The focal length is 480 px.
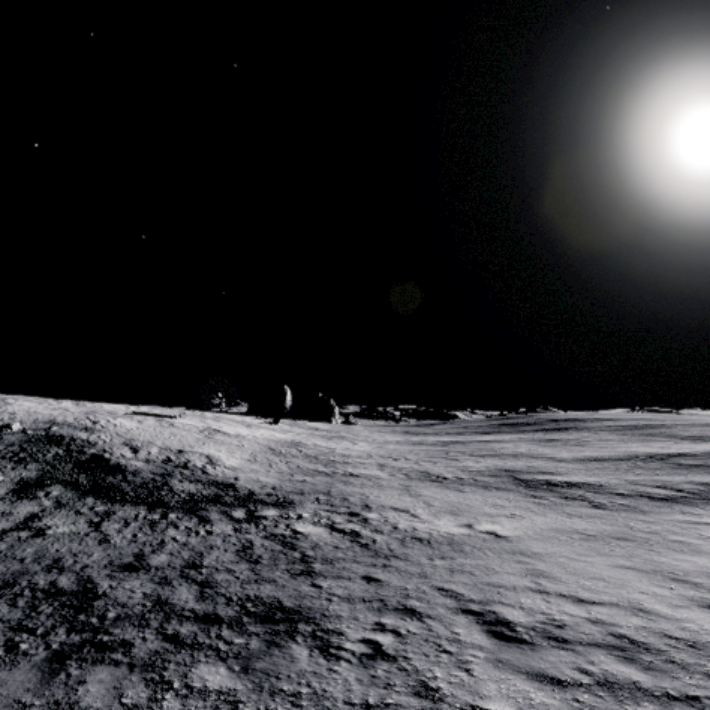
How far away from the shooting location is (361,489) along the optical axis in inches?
1016

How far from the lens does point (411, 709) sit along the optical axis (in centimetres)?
672

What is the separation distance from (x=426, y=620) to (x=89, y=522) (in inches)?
638

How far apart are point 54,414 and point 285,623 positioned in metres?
42.9

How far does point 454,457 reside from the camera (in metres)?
41.4

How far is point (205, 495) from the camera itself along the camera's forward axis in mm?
24583

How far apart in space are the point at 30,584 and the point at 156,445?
24711mm

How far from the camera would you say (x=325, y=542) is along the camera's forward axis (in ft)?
52.5

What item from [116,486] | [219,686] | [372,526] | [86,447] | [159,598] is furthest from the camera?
[86,447]

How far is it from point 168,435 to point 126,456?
8.91m

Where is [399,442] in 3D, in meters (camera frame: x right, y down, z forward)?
(5.54, 11.83, 63.94)

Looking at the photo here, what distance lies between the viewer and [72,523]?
19498 millimetres

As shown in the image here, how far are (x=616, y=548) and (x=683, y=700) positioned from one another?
343 inches

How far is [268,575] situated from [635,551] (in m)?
10.5

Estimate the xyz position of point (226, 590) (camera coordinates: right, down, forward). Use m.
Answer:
(-3.25, 5.95, 11.95)

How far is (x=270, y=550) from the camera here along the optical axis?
15.4 metres

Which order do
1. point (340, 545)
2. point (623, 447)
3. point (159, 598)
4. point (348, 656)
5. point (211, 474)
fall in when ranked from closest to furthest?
point (348, 656)
point (159, 598)
point (340, 545)
point (211, 474)
point (623, 447)

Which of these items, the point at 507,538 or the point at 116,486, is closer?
the point at 507,538

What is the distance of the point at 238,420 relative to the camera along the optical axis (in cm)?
7579

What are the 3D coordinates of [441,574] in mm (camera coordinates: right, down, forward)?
(2158, 5704, 12661)

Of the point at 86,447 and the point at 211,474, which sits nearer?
the point at 211,474

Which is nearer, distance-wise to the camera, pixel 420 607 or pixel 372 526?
pixel 420 607

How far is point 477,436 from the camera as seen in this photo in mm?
76080
